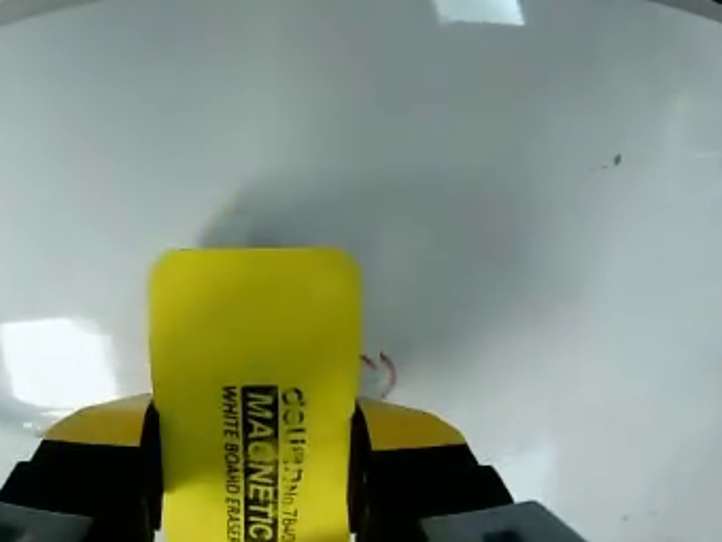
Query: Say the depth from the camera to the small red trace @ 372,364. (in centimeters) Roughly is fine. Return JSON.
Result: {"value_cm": 15}
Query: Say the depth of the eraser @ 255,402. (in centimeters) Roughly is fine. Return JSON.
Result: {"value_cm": 9}
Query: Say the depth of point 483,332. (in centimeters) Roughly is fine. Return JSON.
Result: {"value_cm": 16}
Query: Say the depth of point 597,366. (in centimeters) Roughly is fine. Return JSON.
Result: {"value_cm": 18}
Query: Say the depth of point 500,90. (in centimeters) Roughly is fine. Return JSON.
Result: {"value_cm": 15}
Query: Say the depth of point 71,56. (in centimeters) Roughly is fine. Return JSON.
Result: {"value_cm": 11}
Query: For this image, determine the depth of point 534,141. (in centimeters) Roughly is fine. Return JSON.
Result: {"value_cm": 16}
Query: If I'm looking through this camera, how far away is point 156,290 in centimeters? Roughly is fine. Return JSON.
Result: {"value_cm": 9}
